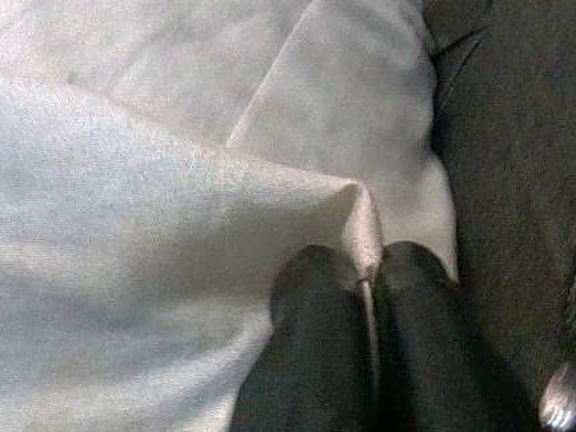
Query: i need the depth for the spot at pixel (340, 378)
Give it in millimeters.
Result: Around 62mm
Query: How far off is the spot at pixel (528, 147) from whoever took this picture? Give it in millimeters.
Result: Around 174mm
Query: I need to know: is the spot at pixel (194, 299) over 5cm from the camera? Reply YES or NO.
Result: YES
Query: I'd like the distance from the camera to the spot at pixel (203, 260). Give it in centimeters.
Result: Around 9.7cm
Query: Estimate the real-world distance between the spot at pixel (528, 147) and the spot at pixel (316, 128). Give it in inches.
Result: Around 2.7in
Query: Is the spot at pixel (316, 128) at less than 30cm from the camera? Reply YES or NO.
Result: YES
